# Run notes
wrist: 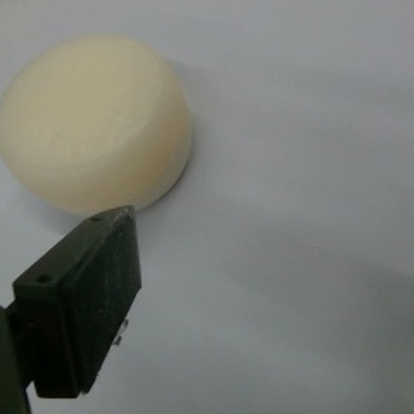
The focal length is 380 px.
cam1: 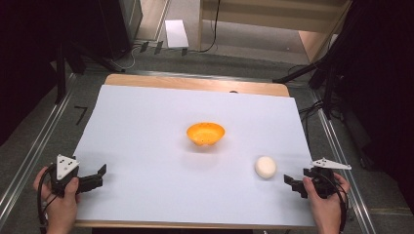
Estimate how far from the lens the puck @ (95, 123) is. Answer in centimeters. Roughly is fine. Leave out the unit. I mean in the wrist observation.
12
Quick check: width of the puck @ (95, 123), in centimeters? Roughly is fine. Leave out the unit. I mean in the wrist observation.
7
